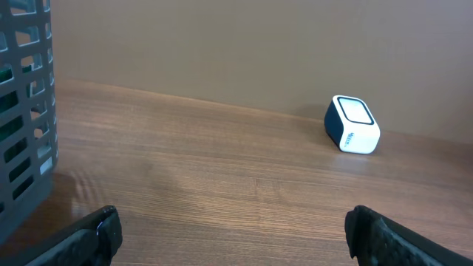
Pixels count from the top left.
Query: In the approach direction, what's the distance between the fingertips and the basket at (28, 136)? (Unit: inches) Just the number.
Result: 4.9
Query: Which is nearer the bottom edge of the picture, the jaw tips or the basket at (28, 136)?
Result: the jaw tips
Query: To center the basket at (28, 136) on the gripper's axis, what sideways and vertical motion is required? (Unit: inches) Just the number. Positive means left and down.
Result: (7.6, 1.1)
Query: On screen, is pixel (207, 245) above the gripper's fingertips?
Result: no
